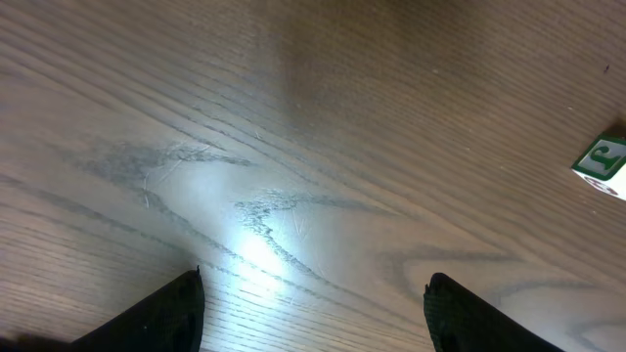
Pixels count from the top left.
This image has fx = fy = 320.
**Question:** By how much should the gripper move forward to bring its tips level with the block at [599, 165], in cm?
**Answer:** Still 12.4 cm.

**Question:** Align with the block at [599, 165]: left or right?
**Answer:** I'm going with right.

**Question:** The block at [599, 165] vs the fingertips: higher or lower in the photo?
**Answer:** The block at [599, 165] is higher in the photo.

